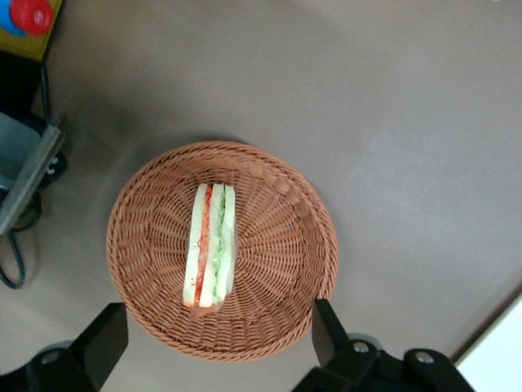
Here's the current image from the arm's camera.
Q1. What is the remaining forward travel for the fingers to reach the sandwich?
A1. 17.8cm.

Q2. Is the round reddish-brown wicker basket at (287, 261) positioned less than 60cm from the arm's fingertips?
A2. Yes.

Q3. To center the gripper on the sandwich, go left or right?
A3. Left.

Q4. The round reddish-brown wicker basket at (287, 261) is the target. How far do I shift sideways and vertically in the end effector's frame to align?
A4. Right: 4.7cm / down: 7.4cm.

